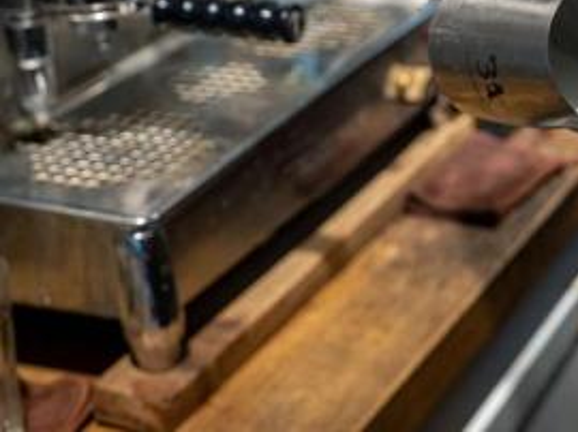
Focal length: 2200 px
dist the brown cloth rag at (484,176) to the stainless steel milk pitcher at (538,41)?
0.38m
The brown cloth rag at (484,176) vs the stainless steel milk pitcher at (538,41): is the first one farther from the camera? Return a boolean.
True
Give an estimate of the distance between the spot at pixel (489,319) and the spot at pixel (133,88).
0.28m
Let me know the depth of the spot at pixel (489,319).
1.33m
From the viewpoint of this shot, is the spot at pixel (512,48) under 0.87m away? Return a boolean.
False
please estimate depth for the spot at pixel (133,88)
1.40m
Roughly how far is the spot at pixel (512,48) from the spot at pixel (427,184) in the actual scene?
0.37m
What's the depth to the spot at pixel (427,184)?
1.45m
